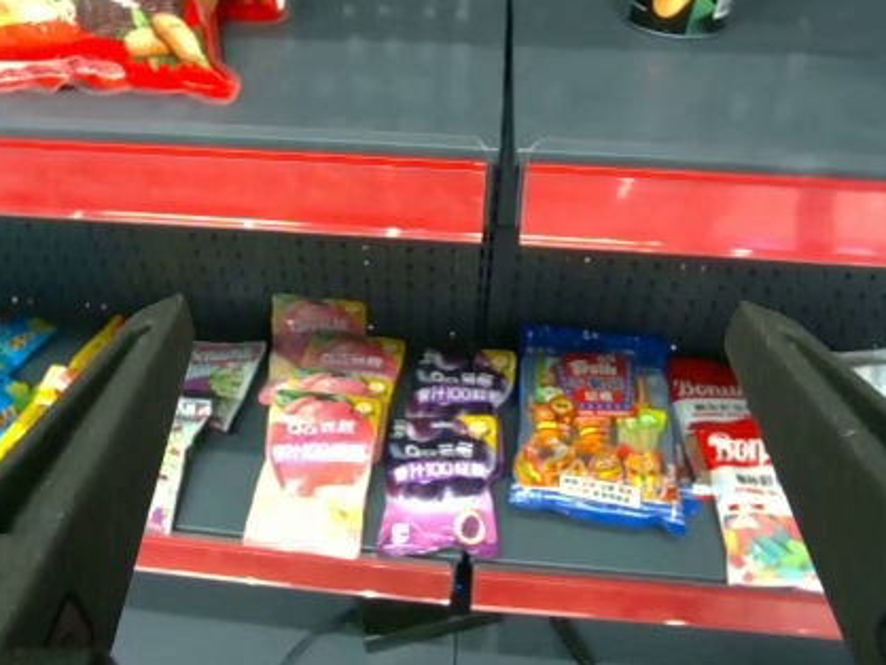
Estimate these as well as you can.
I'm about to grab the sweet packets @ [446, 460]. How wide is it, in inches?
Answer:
4.4 inches
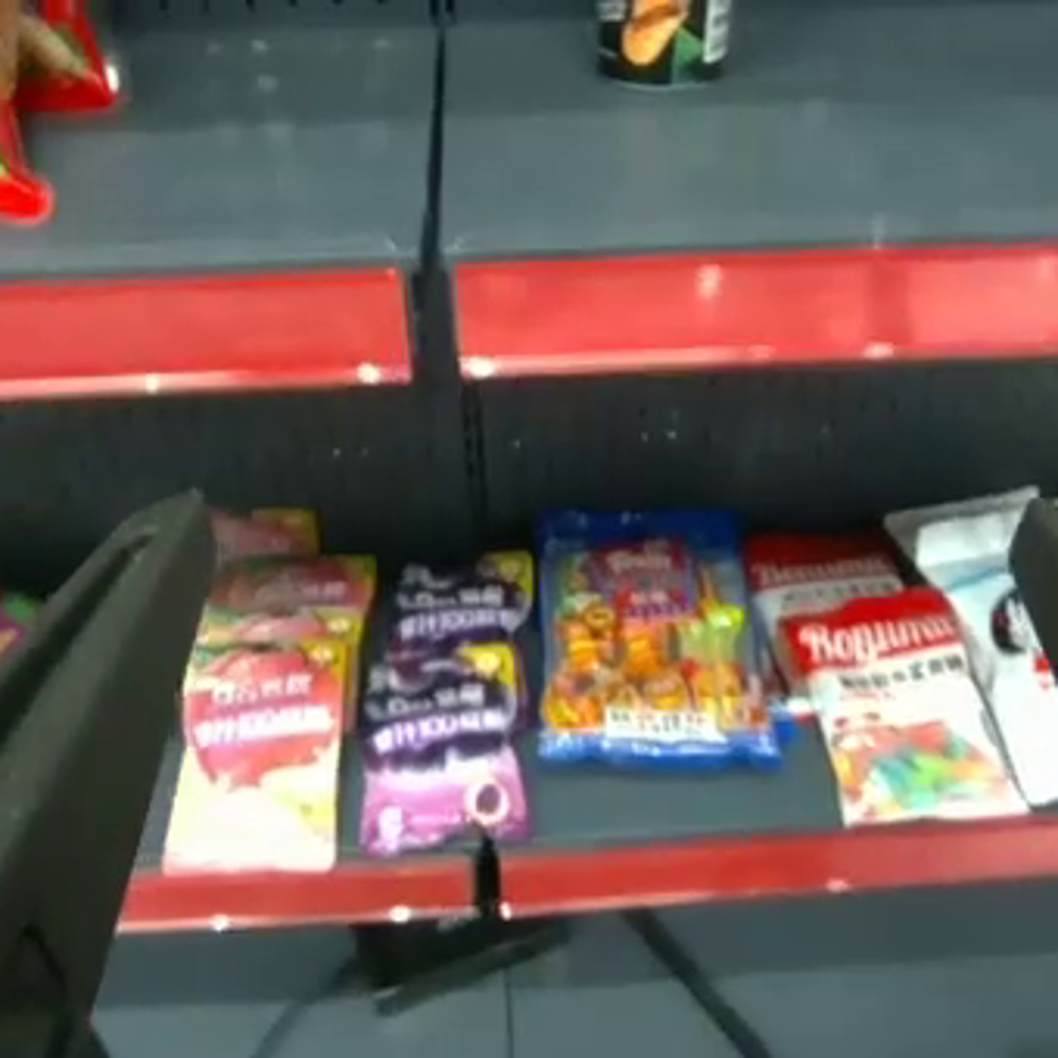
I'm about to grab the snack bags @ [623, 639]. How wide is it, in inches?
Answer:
6.0 inches
